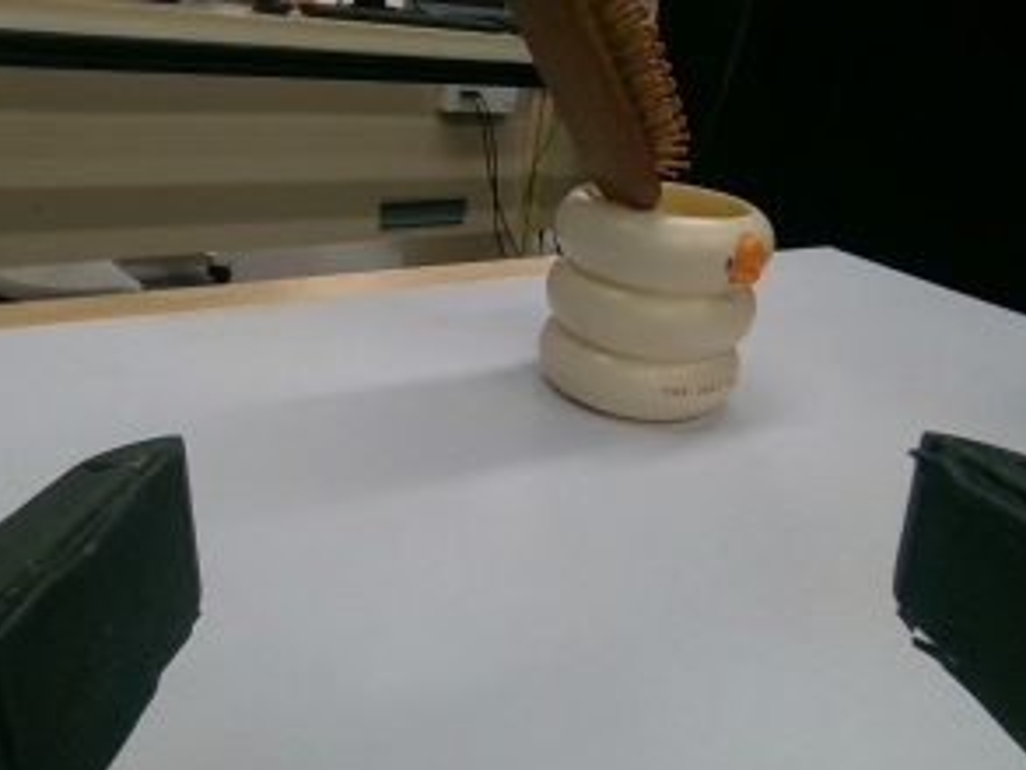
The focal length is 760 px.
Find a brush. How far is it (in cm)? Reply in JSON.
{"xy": [614, 89], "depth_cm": 29.1}
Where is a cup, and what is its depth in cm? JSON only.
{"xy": [656, 302], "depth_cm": 33.7}
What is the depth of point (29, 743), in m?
0.060
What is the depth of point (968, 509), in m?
0.080
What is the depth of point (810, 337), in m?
0.502
